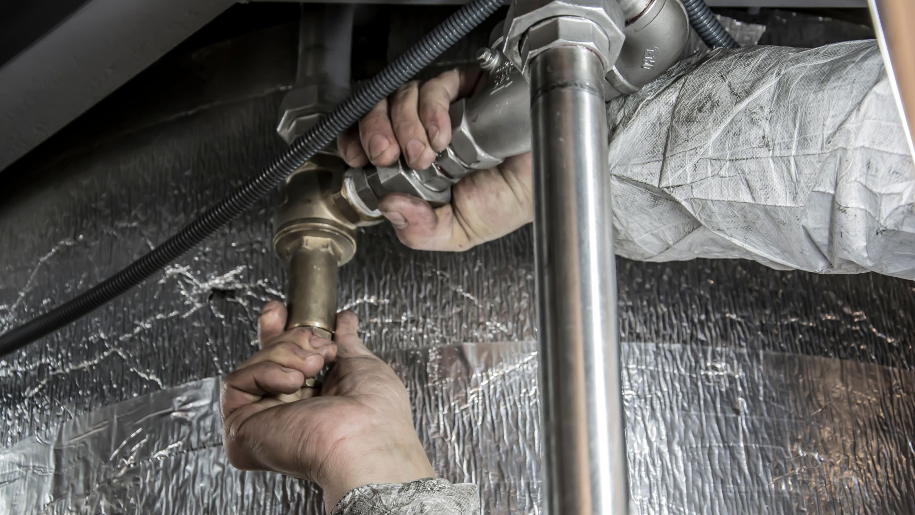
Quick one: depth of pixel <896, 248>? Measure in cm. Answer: Approx. 62.8 cm
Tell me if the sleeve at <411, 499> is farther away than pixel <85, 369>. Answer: Nope
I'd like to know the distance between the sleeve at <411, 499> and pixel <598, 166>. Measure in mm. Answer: Approx. 264 mm
